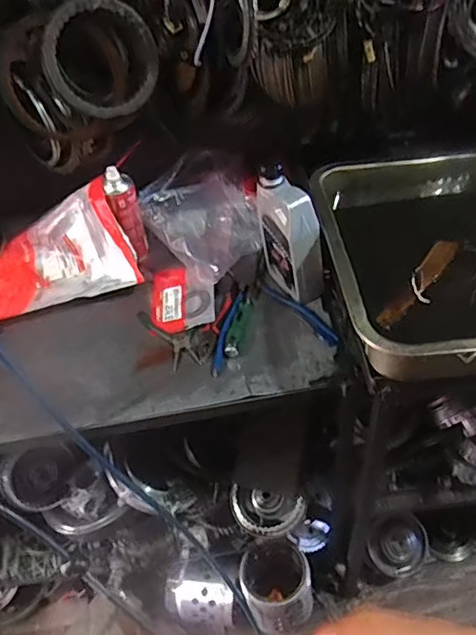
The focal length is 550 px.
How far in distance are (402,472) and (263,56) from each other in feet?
2.523

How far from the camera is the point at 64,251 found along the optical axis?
110.5cm

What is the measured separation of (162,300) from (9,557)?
67.4 cm

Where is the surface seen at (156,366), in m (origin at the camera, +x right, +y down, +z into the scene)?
(-0.133, 0.081, 0.917)

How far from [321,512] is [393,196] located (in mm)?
658

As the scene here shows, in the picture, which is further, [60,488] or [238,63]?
[60,488]

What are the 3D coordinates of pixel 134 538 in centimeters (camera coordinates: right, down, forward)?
(-21.3, 45.6, 113.3)

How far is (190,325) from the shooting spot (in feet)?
3.168

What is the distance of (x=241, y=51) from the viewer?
88.3 cm

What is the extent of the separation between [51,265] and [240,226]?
376 mm

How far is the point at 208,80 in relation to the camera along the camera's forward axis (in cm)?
96.5

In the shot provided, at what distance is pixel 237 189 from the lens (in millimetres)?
1146

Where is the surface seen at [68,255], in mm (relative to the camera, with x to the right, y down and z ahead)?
(-327, -118, 1099)

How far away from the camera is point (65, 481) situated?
109.2cm

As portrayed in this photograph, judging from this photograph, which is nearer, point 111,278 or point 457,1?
point 457,1

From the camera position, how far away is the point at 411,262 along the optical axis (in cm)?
96.8

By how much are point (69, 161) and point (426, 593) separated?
127.6cm

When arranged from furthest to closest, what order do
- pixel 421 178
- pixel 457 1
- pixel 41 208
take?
pixel 41 208, pixel 421 178, pixel 457 1

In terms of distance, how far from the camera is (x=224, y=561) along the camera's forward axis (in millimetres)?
1233

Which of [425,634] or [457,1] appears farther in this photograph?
[457,1]

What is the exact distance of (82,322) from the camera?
997 millimetres

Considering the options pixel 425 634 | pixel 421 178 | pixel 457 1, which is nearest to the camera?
pixel 425 634

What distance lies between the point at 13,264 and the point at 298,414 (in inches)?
24.94
